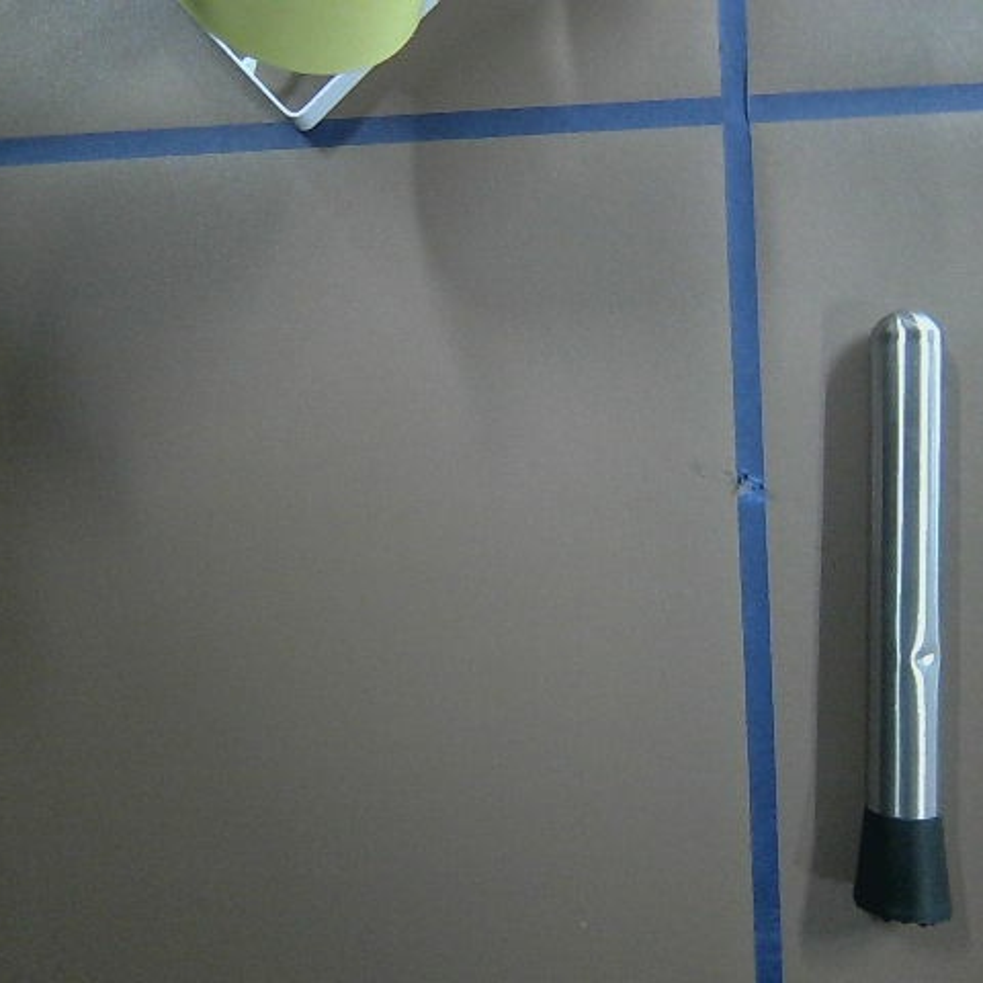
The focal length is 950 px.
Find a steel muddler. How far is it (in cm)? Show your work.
Location: (904, 615)
Edge pixels: (903, 314), (903, 922)
Span in pixels = 922 - 314 = 608 px
Actual span ≈ 21.4 cm
Depth = focal length × actual span / span in pixels = 950 × 21.4 / 608 = 33.4 cm
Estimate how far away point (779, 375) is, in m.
0.341
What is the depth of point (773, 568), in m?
0.343
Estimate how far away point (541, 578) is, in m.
0.345
